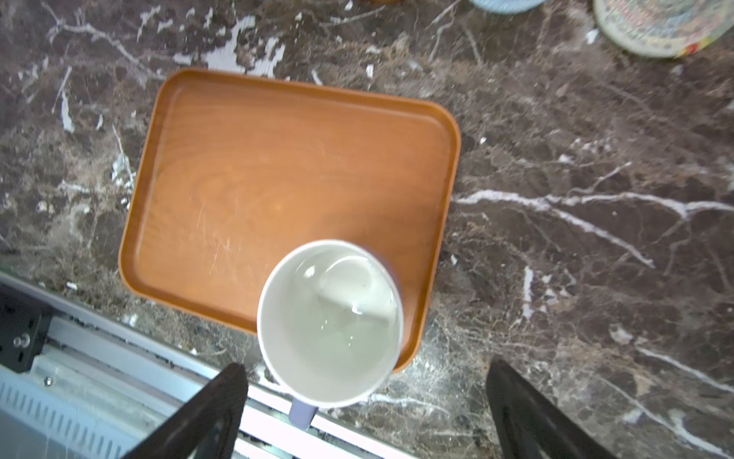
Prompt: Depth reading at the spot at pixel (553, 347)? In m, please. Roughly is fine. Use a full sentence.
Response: The spot at pixel (553, 347) has a depth from the camera of 0.21 m.

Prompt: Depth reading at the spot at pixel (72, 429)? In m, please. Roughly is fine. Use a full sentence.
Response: The spot at pixel (72, 429) has a depth from the camera of 0.27 m.

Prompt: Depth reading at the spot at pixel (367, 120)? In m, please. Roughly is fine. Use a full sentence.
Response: The spot at pixel (367, 120) has a depth from the camera of 0.24 m.

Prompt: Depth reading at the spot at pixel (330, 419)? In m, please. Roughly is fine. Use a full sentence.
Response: The spot at pixel (330, 419) has a depth from the camera of 0.23 m.

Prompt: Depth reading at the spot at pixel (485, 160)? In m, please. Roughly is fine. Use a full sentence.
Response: The spot at pixel (485, 160) has a depth from the camera of 0.22 m.

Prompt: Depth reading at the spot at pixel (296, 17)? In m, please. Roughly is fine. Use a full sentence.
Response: The spot at pixel (296, 17) has a depth from the camera of 0.26 m.

